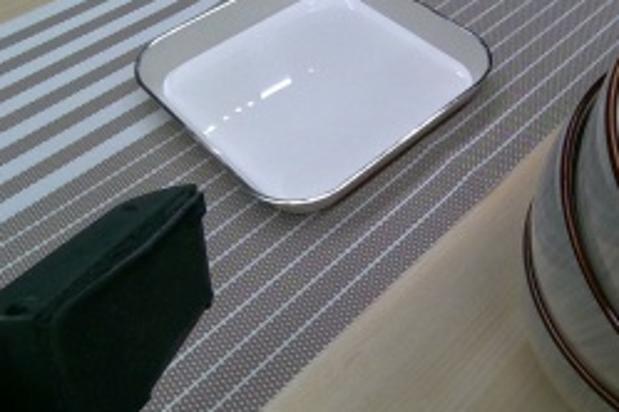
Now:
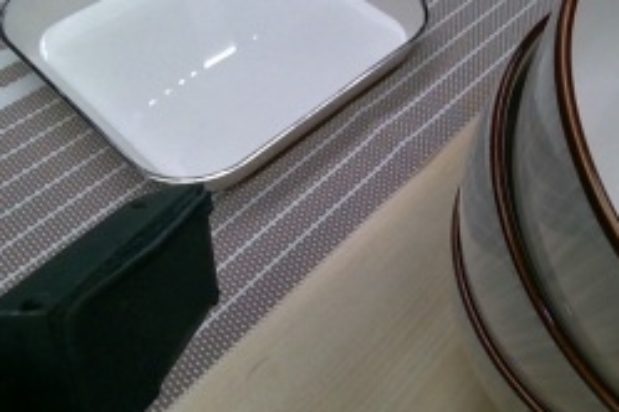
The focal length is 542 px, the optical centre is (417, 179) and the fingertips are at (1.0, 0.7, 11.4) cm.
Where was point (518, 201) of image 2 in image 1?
[581, 220]
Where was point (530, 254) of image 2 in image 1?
[591, 260]
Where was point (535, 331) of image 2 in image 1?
[595, 319]
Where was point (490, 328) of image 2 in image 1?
[557, 321]
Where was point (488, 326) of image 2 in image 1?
[555, 319]
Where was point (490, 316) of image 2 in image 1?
[557, 310]
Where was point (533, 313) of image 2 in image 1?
[594, 305]
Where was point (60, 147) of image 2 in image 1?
[184, 173]
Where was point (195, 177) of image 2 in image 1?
[298, 199]
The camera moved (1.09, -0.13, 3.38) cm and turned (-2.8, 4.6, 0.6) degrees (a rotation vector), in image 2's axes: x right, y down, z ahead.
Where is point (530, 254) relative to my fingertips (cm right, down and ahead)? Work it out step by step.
Same point in image 1: (591, 260)
Lens distortion: small
Without the rotation = (591, 260) rotated by (2.8, -4.6, -0.6) degrees = (544, 230)
Shift in y = 230 - 254 = -24 px
Pixels from centre = 230 - 179 = 51 px
Depth = (focal length * move down - pixels from centre * move ahead) / shift = (542 * (-0.13) - 51 * 3.38) / (-24) = (-70.46 - 172.38) / (-24) = -242.84 / (-24) = 10.1 cm
Right of the camera = (x - centre x) * depth / focal length = (530 - 417) * 10.1 / 542 = 2.1 cm
Down from the camera = (y - centre y) * depth / focal length = (254 - 179) * 10.1 / 542 = 1.4 cm
Offset = (right, down, depth) - fingertips = (2.1, 1.4, 10.1) - (1.0, 0.7, 11.4) = (1.1, 0.7, -1.3) cm
If I closed now, would that point be between the fingertips? yes
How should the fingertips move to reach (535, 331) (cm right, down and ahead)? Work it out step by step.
Same point in image 1: (595, 319)
Lens distortion: small
Without the rotation = (595, 319) rotated by (2.8, -4.6, -0.6) degrees = (548, 287)
Shift in y = 287 - 331 = -44 px
Pixels from centre = 287 - 179 = 108 px
Depth = (focal length * move down - pixels from centre * move ahead) / shift = (542 * (-0.13) - 108 * 3.38) / (-44) = (-70.46 - 365.04) / (-44) = -435.5 / (-44) = 9.9 cm
Right of the camera = (x - centre x) * depth / focal length = (535 - 417) * 9.9 / 542 = 2.2 cm
Down from the camera = (y - centre y) * depth / focal length = (331 - 179) * 9.9 / 542 = 2.8 cm
Offset = (right, down, depth) - fingertips = (2.2, 2.8, 9.9) - (1.0, 0.7, 11.4) = (1.2, 2.1, -1.5) cm
If I closed now, would that point be between the fingertips? maybe
